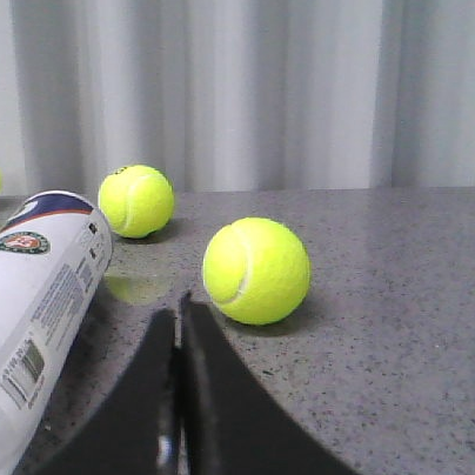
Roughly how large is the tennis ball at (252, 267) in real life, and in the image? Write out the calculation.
Actual size ≈ 6.4 cm
Edge pixels: (217, 232), (293, 308)
Size in the image = √((293 − 217)² + (308 − 232)²) = 107 px
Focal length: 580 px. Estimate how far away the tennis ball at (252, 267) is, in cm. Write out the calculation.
Distance = focal length × actual size ÷ size in the image = 580 × 6.4 ÷ 107 = 34.7 cm
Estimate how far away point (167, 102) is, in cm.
66.5
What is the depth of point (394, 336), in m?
0.34
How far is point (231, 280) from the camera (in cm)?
33.8
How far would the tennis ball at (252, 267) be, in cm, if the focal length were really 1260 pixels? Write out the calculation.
Distance = focal length × actual size ÷ size in the image = 1260 × 6.4 ÷ 107 = 75.4 cm
